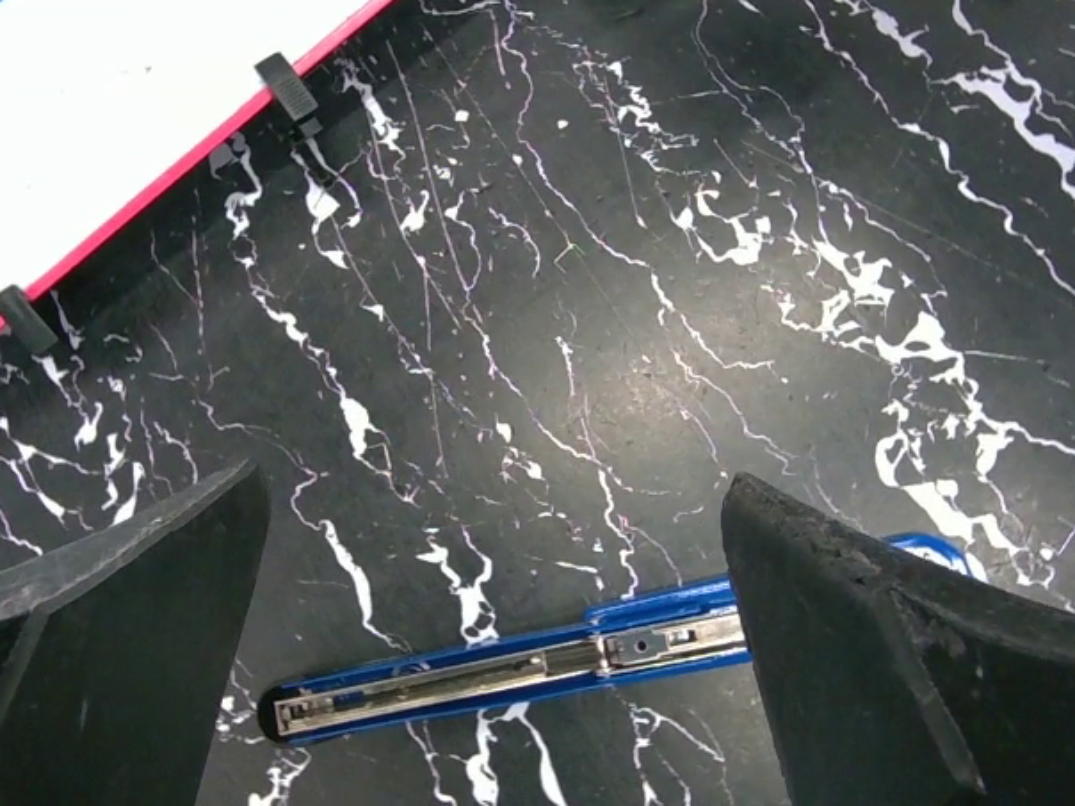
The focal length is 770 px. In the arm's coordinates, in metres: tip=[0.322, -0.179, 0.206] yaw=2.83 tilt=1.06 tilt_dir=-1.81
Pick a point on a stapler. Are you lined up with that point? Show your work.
Stapler: at (508, 673)
Going straight down, the gripper lands at: (553, 503)
Gap right in the image ≈ -0.016 m
Gap up in the image ≈ -0.067 m
Image right, in the arm's axes = (cos(yaw), sin(yaw)) = (cos(2.83), sin(2.83)) = (-0.952, 0.307)
Image up, in the arm's axes = (-sin(yaw), cos(yaw)) = (-0.307, -0.952)
Move = gap right × image right + gap up × image up = -0.016 × (-0.952, 0.307) + (-0.067) × (-0.307, -0.952) = (0.036, 0.059) m
New position = tip + move = (0.322, -0.179) + (0.036, 0.059) = (0.358, -0.120) m
Length of the move = √(0.036² + 0.059²) = 0.069 m
Lined up (within 0.02 m)? 0.069 ≥ 0.02, so no
